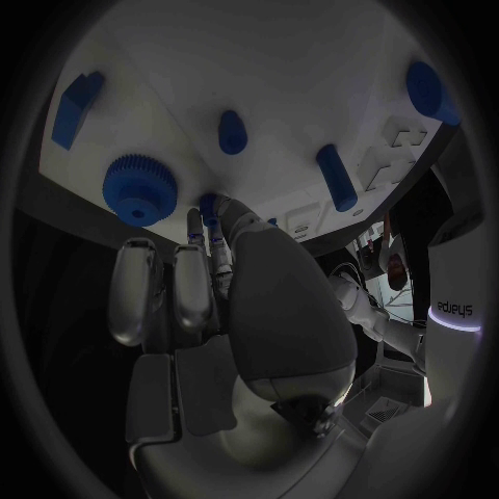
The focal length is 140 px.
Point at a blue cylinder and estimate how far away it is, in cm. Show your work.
Location: (335, 177)
Endpoints: (324, 147), (349, 208)
Size in the image = √((349 - 324)² + (208 - 147)²) = 66 px
True size ≈ 3.8 cm
Depth = focal length × true size / size in the image = 140 × 3.8 / 66 = 8.1 cm
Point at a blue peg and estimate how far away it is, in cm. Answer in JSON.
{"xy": [233, 131], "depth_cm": 5.0}
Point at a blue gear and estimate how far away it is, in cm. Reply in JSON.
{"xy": [138, 189], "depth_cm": 7.4}
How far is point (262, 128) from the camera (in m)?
0.067
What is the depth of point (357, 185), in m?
0.145
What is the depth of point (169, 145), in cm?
7.1
